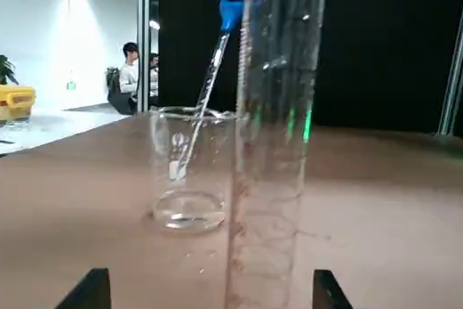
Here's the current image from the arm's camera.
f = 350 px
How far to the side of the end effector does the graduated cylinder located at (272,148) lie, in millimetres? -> right by 24 millimetres
